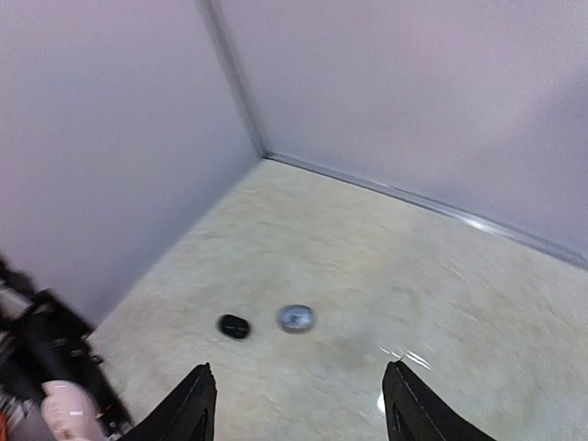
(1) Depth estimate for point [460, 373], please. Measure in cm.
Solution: 39.6 cm
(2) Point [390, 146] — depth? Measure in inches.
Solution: 24.9 in
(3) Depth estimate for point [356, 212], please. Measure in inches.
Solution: 26.7 in
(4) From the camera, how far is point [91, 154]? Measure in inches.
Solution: 22.2 in
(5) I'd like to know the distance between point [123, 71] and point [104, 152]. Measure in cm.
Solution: 18.4 cm
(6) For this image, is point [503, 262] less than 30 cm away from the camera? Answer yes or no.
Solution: No
